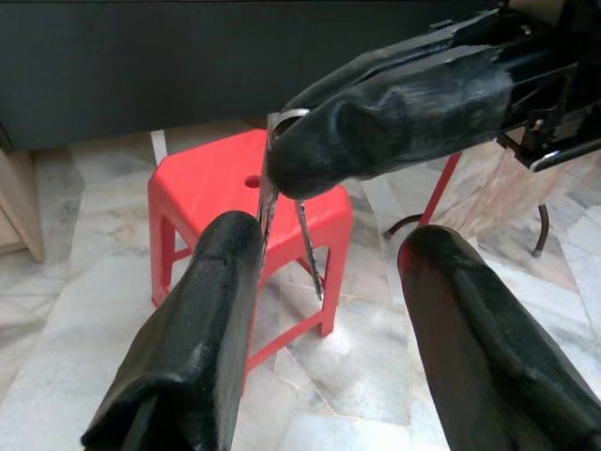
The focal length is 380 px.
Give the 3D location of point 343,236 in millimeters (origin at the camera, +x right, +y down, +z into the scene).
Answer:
(76, 13, 672)

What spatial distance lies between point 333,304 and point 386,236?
15.74 inches

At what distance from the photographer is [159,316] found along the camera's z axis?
0.063m

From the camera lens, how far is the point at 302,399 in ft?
2.685

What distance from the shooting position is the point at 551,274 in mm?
1176

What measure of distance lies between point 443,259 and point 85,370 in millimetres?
892

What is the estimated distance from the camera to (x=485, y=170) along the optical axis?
0.719m

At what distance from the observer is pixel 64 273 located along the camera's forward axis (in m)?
0.903

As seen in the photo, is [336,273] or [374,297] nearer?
[336,273]

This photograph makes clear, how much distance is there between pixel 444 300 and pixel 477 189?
764mm

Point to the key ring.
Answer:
(285,117)

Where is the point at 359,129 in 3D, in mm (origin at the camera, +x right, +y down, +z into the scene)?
(15, -25, 95)

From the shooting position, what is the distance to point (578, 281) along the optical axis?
3.869ft

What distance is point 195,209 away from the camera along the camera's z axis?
0.566 metres

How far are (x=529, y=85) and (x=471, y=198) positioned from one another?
74.8 centimetres

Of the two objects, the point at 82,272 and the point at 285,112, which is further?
the point at 82,272

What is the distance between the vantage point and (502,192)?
85.3 centimetres

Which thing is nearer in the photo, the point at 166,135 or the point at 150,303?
the point at 150,303
